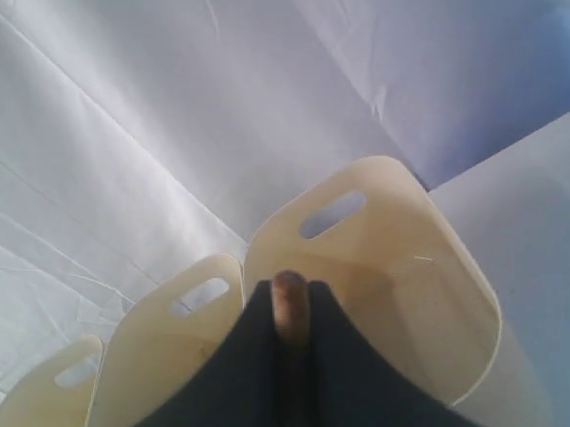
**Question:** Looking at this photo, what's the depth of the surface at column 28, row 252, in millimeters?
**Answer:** 663mm

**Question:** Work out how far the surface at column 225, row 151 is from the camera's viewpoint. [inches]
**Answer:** 23.2in

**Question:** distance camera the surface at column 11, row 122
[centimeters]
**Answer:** 55.2cm

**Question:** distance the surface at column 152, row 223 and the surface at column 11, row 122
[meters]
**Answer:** 0.206m

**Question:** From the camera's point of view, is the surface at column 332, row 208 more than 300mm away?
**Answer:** yes

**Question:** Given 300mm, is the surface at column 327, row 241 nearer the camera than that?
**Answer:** no

